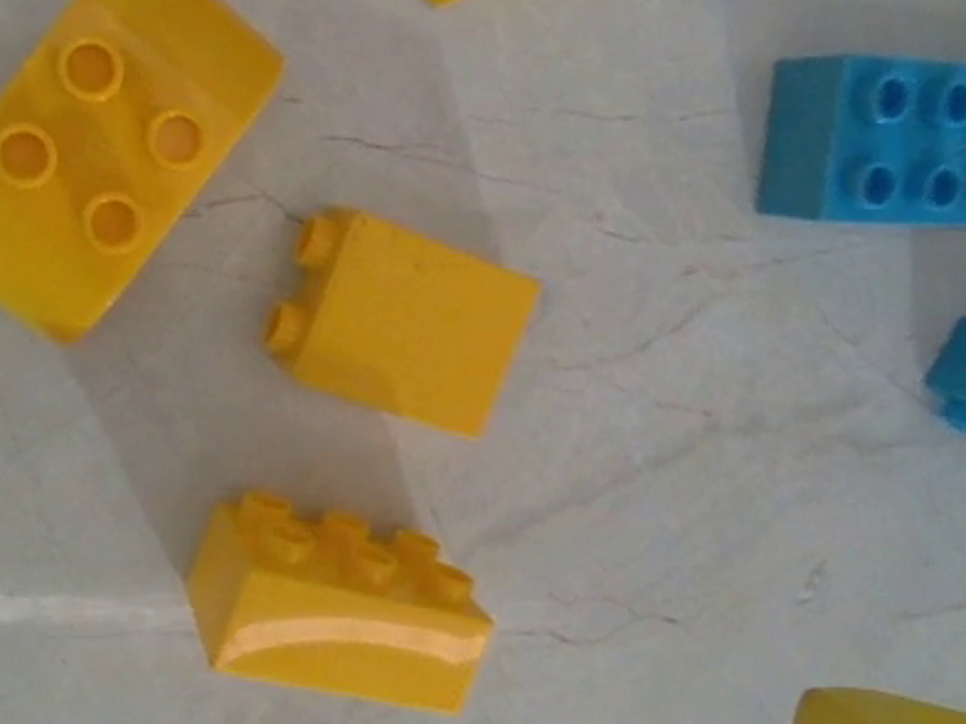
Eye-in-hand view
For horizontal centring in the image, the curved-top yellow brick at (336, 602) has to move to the right.
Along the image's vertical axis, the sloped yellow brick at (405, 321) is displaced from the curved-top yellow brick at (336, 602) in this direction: up.
